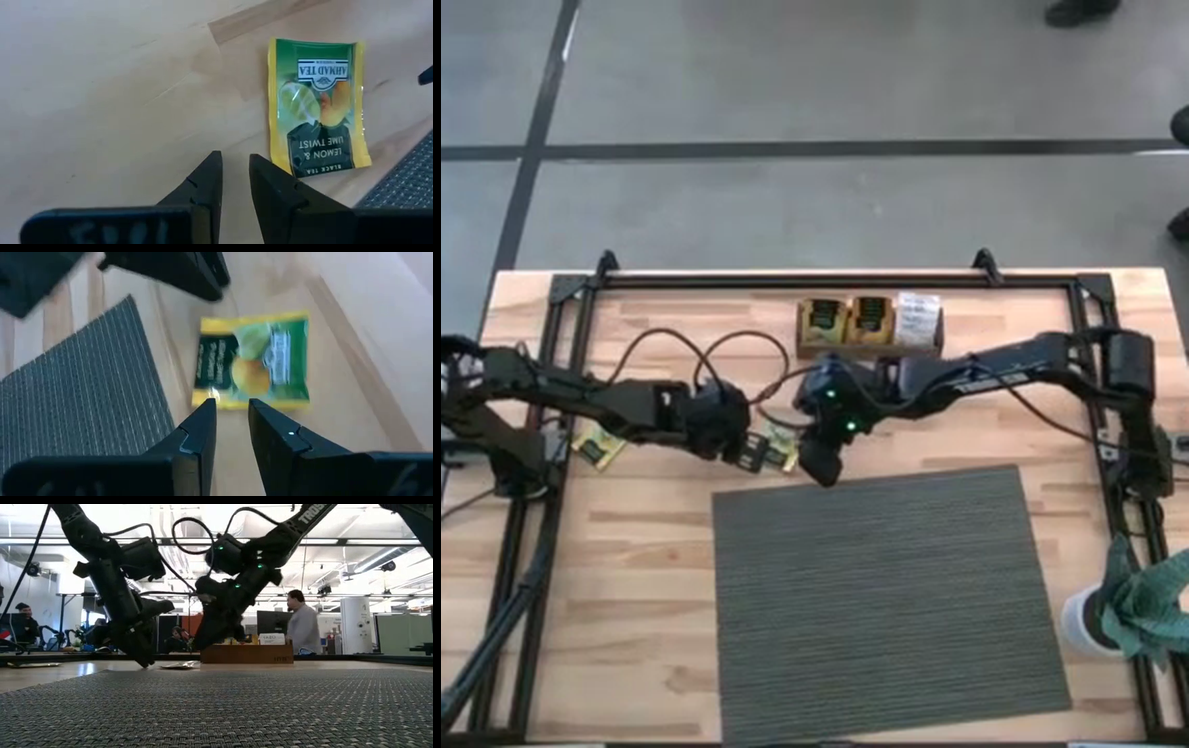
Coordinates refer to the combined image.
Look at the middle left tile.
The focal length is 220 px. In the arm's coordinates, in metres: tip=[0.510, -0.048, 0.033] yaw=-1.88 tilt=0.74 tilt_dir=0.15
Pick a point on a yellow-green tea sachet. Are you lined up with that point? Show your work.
Yellow-green tea sachet: pixel (253, 359)
Spot straight below the gripper: (253, 417)
Gap right in the image ≈ 0.003 m
Gap up in the image ≈ 0.038 m
Image right, in the arm's axes = (cos(yaw), sin(yaw)) = (cos(-1.88), sin(-1.88)) = (-0.304, -0.953)
Image up, in the arm's axes = (-sin(yaw), cos(yaw)) = (0.953, -0.304)
Move = gap right × image right + gap up × image up = 0.003 × (-0.304, -0.953) + 0.038 × (0.953, -0.304) = (0.035, -0.014) m
Goal = tip + move = (0.510, -0.048) + (0.035, -0.014) = (0.545, -0.062) m
Distance to move = √(0.035² + (-0.014)²) = 0.038 m
Lined up (within 0.02 m)? 0.038 ≥ 0.02, so no
